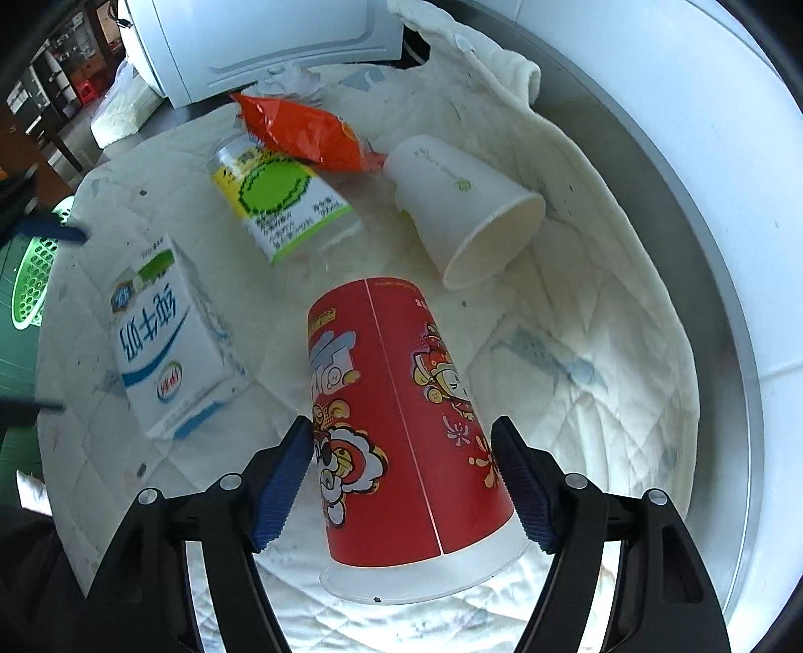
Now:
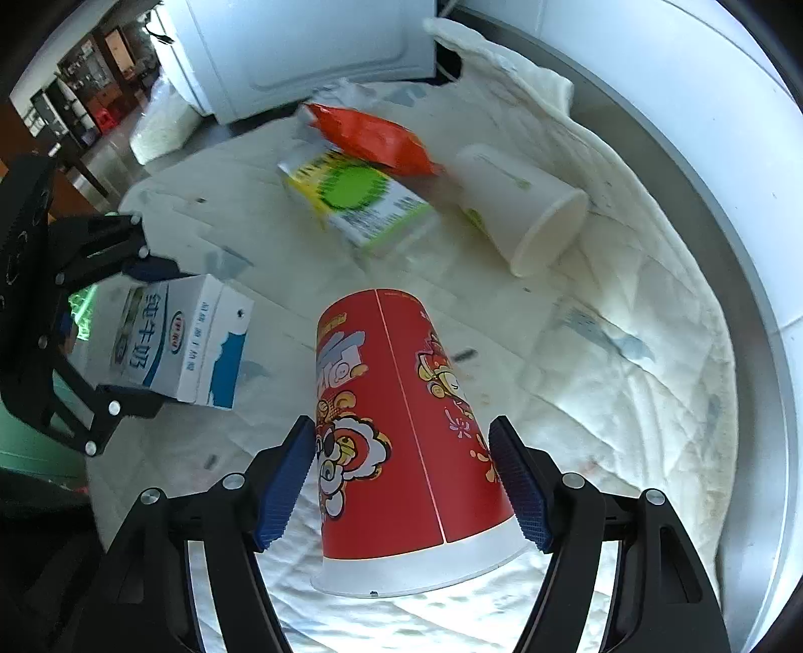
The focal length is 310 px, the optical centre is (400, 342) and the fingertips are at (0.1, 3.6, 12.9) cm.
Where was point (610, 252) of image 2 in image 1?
[566, 265]
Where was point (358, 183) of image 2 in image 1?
[278, 182]
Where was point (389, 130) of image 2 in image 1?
[319, 122]
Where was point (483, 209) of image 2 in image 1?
[417, 211]
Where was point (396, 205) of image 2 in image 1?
[314, 208]
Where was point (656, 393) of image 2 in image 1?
[606, 425]
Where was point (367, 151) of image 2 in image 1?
[292, 146]
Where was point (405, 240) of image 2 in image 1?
[325, 247]
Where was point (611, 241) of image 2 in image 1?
[568, 253]
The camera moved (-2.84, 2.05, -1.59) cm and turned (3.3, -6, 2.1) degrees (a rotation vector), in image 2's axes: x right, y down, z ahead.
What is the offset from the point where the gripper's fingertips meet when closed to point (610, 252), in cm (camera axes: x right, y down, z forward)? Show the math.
Same point in image 1: (566, 265)
Lens distortion: too large to triangulate
Estimated depth ≈ 16.9 cm
Right of the camera ≈ 14.3 cm
Down from the camera ≈ -6.1 cm
Offset = (right, down, depth) - fingertips = (14.3, -6.1, 16.9) - (0.1, 3.6, 12.9) = (14.2, -9.7, 4.0) cm
Would the fingertips close on that exact spot? no
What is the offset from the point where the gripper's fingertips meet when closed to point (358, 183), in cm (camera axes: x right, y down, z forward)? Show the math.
Same point in image 1: (278, 182)
Lens distortion: too large to triangulate
Estimated depth ≈ 17.4 cm
Right of the camera ≈ -2.6 cm
Down from the camera ≈ -9.9 cm
Offset = (right, down, depth) - fingertips = (-2.6, -9.9, 17.4) - (0.1, 3.6, 12.9) = (-2.7, -13.5, 4.5) cm
Would the fingertips close on that exact spot? no
